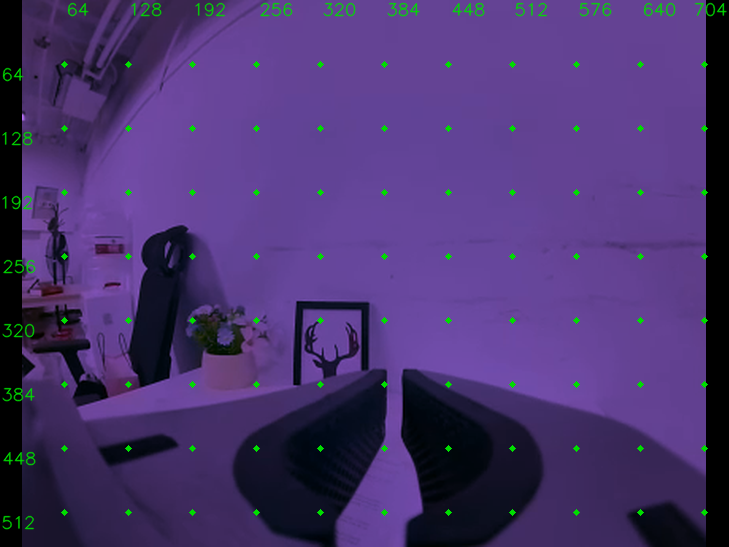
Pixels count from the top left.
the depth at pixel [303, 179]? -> From the viewpoint of this photo, pixel [303, 179] is 555 millimetres away.
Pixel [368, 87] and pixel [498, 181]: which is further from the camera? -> Of the two, pixel [368, 87] and pixel [498, 181], the farther is pixel [368, 87].
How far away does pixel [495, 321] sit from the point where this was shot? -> The range from the camera to pixel [495, 321] is 395 millimetres.
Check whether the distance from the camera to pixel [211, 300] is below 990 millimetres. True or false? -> true
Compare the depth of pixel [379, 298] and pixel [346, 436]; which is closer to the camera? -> Measured from the camera, the closer of pixel [379, 298] and pixel [346, 436] is pixel [346, 436].
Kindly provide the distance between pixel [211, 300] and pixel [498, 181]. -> The actual distance between pixel [211, 300] and pixel [498, 181] is close to 880 millimetres.
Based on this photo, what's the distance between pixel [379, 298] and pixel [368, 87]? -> From pixel [379, 298] to pixel [368, 87] it is 488 millimetres.
